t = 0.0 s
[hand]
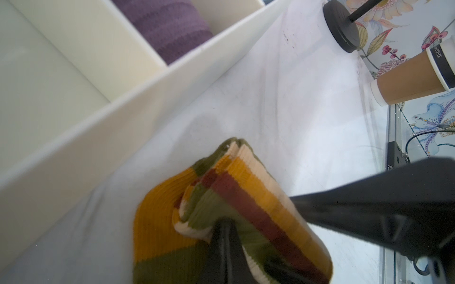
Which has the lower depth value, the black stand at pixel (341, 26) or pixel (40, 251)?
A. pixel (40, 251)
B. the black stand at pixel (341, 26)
A.
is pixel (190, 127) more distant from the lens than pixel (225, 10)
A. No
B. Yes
B.
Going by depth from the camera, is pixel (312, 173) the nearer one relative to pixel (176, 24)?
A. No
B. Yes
A.
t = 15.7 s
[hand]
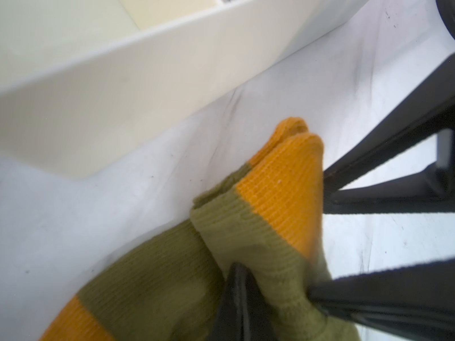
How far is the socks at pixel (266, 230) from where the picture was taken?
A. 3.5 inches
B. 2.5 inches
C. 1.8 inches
B.
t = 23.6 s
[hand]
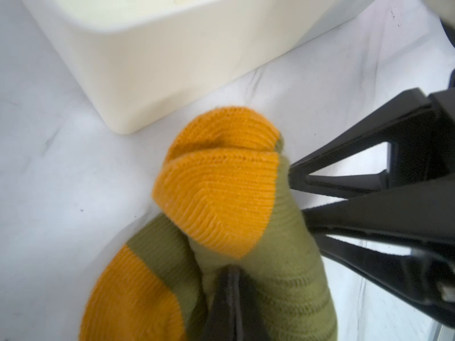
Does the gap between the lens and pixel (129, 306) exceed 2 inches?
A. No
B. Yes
B.
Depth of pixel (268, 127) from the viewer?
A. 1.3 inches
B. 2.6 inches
B.
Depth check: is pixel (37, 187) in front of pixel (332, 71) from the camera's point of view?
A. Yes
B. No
A.
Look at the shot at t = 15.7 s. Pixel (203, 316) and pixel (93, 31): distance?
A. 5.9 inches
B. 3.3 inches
A.
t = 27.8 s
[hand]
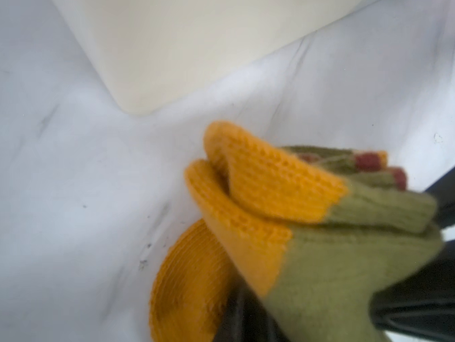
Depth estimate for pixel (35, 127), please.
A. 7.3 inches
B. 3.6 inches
B.
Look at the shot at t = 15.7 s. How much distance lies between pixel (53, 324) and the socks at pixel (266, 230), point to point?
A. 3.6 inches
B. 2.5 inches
A.
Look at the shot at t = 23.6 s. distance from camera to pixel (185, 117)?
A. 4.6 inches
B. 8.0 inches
A.
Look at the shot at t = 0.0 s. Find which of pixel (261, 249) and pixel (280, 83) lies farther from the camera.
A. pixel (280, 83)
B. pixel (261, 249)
A.
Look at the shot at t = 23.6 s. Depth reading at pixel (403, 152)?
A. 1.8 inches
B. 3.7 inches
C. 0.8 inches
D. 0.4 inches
B.
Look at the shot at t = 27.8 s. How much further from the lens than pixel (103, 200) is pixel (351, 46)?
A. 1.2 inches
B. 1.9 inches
B.
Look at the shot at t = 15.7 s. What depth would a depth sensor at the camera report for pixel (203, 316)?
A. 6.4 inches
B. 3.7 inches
B.
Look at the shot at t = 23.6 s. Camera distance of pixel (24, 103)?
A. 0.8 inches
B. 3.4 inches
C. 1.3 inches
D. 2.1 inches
B.
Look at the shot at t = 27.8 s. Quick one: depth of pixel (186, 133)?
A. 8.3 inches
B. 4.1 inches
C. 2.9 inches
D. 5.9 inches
B.
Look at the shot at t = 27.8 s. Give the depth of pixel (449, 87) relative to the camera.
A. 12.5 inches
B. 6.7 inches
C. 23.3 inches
B.
